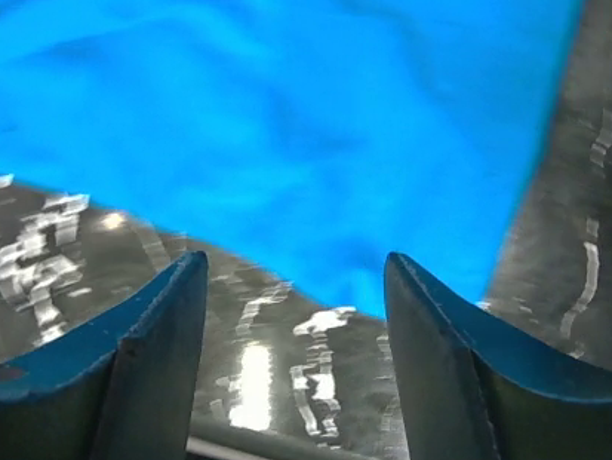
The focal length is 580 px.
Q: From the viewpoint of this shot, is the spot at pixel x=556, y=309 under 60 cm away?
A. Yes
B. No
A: A
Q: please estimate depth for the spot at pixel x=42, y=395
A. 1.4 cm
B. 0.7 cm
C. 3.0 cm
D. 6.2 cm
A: D
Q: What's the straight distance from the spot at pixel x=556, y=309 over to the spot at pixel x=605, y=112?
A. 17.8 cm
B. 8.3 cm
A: B
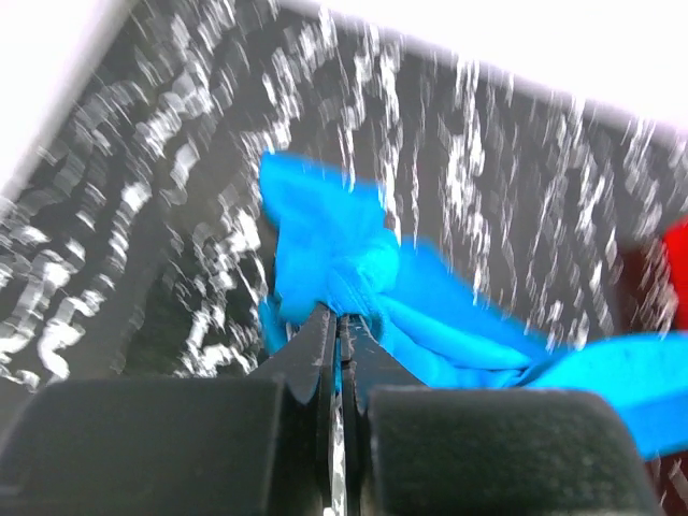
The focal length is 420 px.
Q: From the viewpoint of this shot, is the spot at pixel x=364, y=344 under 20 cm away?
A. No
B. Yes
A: B
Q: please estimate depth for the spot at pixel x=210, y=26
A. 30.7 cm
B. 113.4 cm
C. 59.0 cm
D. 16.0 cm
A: C
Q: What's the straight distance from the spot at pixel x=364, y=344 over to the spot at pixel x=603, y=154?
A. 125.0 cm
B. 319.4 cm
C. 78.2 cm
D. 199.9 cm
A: C
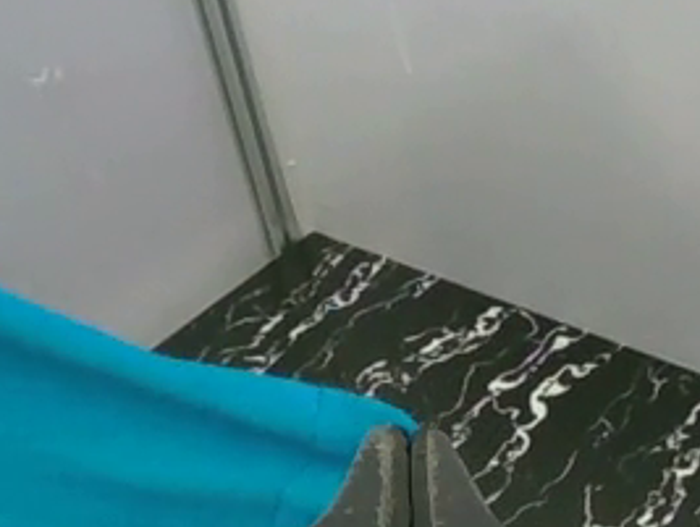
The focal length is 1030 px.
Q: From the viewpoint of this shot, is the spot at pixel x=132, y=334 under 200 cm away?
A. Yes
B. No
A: A
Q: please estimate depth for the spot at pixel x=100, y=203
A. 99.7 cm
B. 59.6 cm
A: A
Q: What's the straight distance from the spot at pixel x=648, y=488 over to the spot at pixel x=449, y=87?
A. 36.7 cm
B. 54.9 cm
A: A
